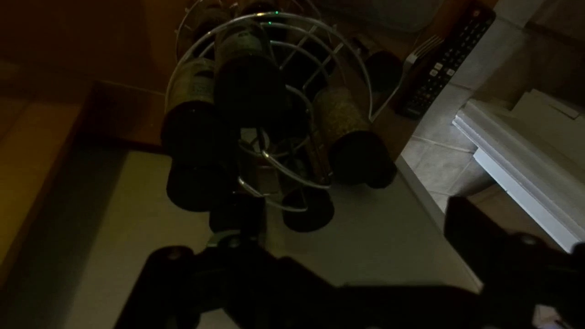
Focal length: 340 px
Prompt: Bucketing x into two bins where bin 0 is the left half, which does the black remote fall in, column 1 or column 0?
1: column 1
2: column 0
Response: 1

Prompt: With x increasing rightward in the image, would sorting the list [the dark round cap seen at (x=248, y=89), the black remote] by ascending x leave it unchanged?
1: no
2: yes
Response: 2

